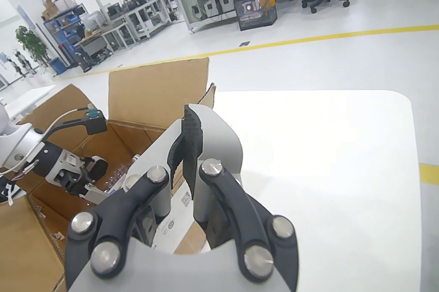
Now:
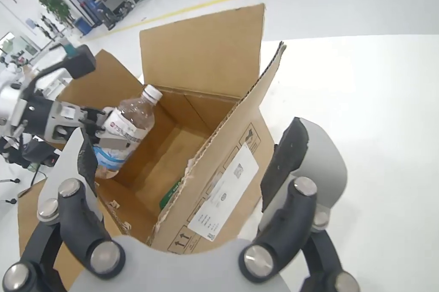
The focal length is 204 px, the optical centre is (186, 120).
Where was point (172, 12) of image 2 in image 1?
[146, 63]
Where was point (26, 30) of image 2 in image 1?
out of view
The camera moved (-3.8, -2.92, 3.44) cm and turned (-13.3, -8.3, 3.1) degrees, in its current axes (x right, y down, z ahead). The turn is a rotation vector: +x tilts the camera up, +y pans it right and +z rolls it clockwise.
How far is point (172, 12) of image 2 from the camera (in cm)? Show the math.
Same point in image 1: (146, 63)
Lens distortion: small
Without the rotation = (146, 63) rotated by (13.3, 8.3, -3.1) degrees = (169, 11)
Parallax in x = 169 - 172 = -3 px, too small to triangulate
Depth by eye ≈ 325.1 cm
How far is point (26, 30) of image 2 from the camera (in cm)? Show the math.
Same point in image 1: out of view, so can't triangulate
Depth by eye ≈ 517.9 cm
